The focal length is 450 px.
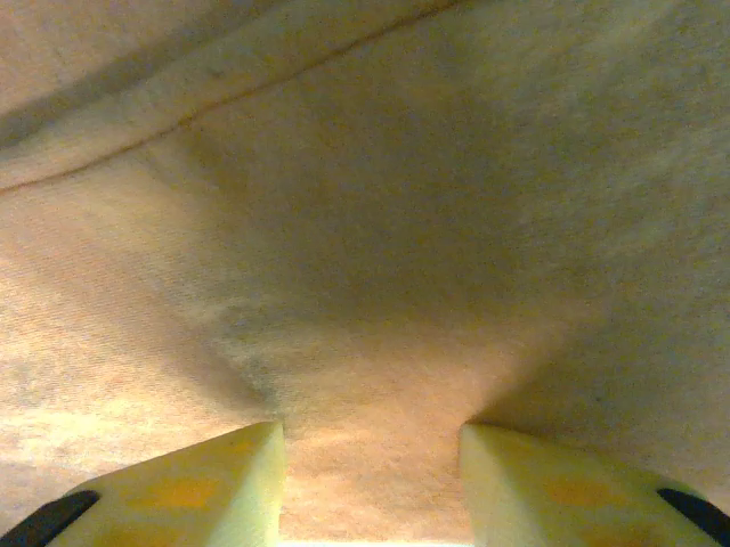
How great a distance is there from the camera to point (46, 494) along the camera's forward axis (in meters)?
0.151

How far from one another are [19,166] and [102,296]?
27 mm

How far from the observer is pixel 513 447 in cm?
7.7

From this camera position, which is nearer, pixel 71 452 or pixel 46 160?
pixel 46 160

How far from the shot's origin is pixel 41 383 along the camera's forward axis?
0.359 ft

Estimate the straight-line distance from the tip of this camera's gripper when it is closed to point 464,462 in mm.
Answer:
19

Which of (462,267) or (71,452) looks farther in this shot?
(71,452)

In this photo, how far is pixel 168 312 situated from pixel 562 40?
7.8 centimetres

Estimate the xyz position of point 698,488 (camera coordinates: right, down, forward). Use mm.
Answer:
(67, 42, 89)

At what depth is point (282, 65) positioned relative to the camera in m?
0.056

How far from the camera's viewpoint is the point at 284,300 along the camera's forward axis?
0.257 ft

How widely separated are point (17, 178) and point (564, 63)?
83mm

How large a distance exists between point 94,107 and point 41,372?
7.5 cm

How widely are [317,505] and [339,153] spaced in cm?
10.2

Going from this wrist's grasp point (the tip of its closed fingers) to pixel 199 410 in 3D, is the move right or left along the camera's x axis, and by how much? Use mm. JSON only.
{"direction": "left", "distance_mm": 40}

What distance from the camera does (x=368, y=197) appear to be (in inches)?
2.53

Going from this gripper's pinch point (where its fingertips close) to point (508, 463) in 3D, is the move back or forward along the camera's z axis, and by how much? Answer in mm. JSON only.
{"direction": "back", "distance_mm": 22}

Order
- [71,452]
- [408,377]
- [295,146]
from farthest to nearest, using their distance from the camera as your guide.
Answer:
1. [71,452]
2. [408,377]
3. [295,146]

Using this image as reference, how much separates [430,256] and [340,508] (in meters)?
0.087

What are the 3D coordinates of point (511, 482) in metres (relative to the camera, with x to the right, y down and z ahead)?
(0.021, 0.030, 0.066)

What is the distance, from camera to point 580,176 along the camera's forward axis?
5.7 centimetres

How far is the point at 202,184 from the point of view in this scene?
6.8 centimetres

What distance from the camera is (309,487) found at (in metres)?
0.116

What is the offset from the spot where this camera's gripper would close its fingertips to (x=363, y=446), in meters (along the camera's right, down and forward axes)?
(-0.002, 0.003, 0.006)

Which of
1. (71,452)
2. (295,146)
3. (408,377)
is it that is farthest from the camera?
(71,452)

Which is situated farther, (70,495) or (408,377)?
(408,377)

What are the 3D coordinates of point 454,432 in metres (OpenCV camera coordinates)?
(0.018, 0.032, 0.091)
